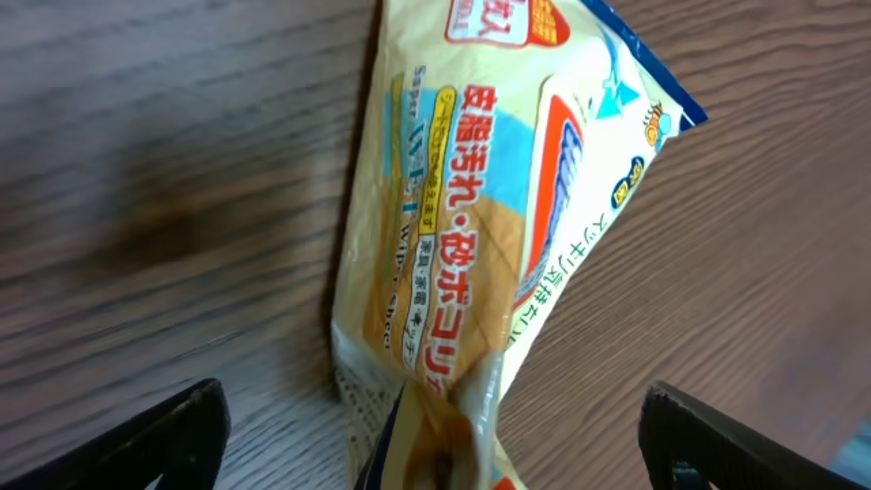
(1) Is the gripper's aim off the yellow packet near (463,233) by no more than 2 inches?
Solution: Yes.
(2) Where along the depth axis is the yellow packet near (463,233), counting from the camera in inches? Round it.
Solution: 4 inches.
